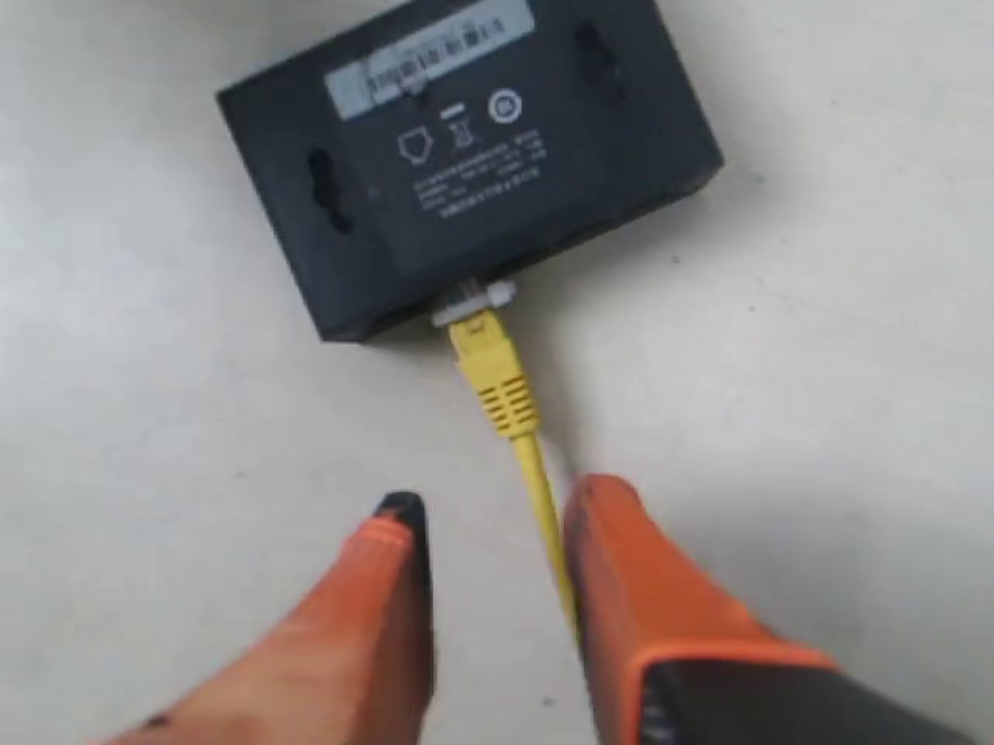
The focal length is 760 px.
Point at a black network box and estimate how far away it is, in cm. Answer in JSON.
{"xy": [468, 155], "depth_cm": 14.4}
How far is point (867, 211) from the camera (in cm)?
16.0
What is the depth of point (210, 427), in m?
0.175
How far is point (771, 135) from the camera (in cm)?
16.2
